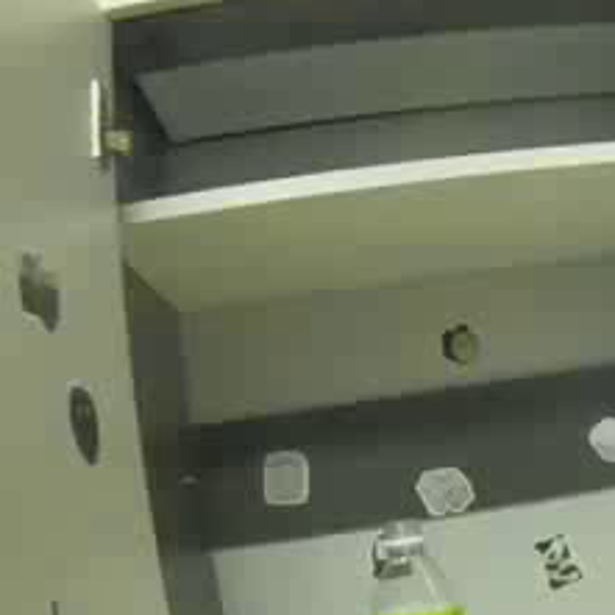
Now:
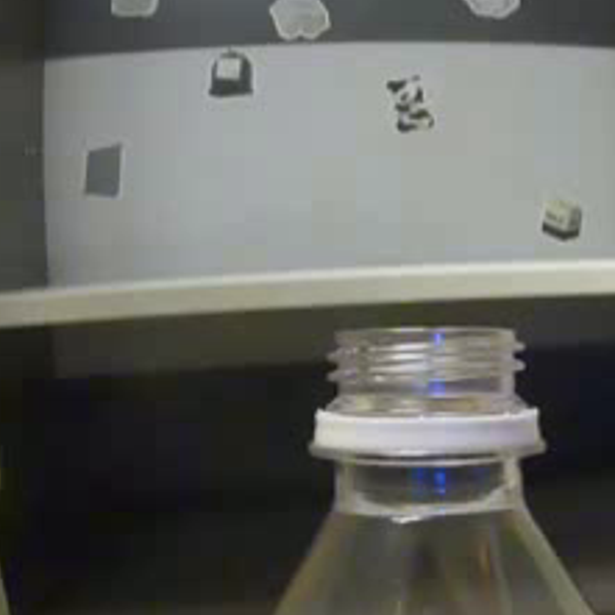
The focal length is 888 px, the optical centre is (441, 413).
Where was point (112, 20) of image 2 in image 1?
[269, 510]
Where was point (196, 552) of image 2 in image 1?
out of view
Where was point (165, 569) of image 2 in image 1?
out of view
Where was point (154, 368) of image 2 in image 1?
out of view
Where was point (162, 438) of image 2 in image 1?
out of view
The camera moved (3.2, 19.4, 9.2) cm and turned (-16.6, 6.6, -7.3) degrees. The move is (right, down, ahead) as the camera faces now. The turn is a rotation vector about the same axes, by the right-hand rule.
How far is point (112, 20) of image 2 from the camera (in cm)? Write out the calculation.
Match in image 1: (269, 510)
Lens distortion: too large to triangulate
Depth by eye ≈ 58.1 cm
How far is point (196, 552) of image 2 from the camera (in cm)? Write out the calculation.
Match in image 1: out of view, so can't triangulate
Depth by eye ≈ 54.5 cm
